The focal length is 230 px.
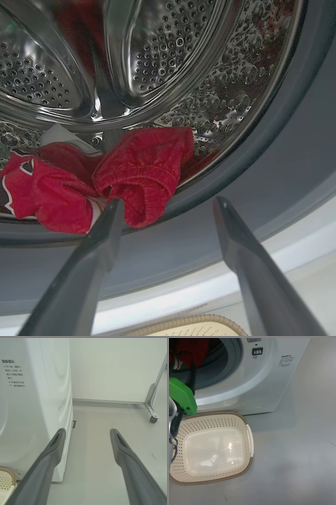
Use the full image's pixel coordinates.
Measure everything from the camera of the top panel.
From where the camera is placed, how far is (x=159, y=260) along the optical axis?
0.184 metres

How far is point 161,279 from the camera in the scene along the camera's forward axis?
18.1 cm

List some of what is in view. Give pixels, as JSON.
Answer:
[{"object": "red jersey", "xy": [141, 172]}, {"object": "drum", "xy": [5, 70]}]

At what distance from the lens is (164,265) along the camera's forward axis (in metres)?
0.181

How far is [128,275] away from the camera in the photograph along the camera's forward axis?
18.7 cm

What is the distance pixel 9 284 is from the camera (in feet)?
0.570

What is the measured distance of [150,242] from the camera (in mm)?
194
